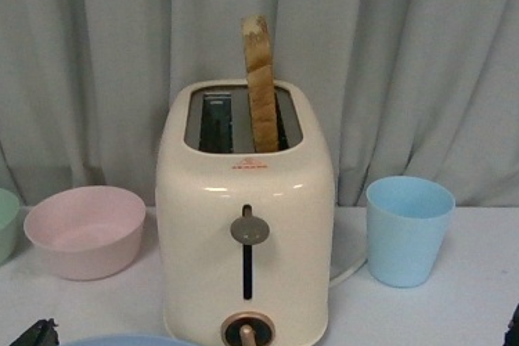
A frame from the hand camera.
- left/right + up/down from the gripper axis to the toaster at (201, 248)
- left by 18 millimeters and down by 148 millimeters
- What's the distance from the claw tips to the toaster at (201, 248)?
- 277 millimeters
